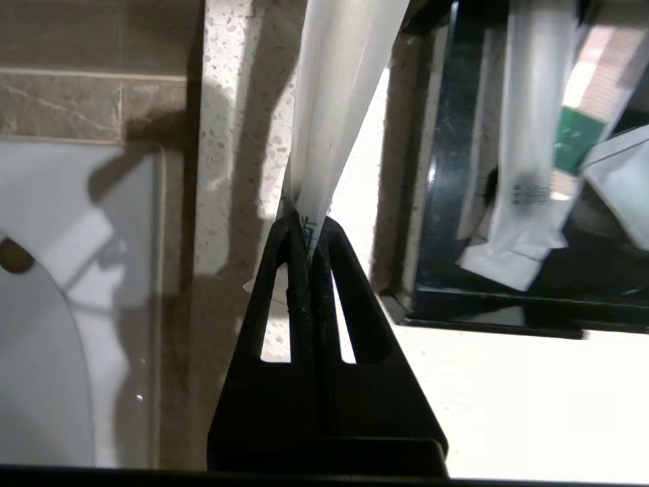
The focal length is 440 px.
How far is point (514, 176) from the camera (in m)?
0.212
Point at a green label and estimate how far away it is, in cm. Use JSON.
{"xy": [579, 129], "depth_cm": 21.3}
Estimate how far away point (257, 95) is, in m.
0.236
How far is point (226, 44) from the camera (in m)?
0.234
